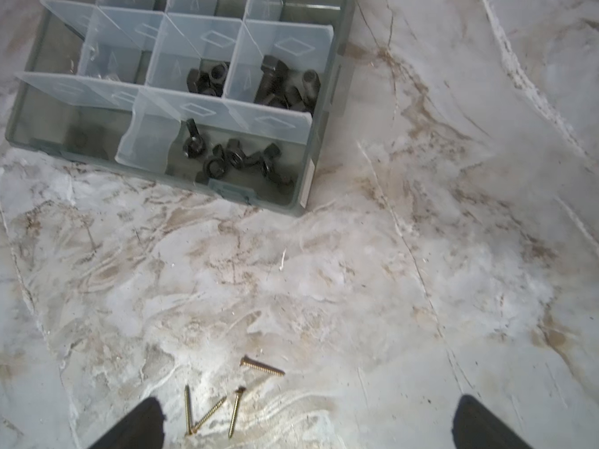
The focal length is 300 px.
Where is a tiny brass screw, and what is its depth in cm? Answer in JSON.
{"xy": [249, 361], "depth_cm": 26.4}
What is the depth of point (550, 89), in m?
0.238
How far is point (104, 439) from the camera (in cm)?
7.5
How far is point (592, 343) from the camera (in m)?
0.215
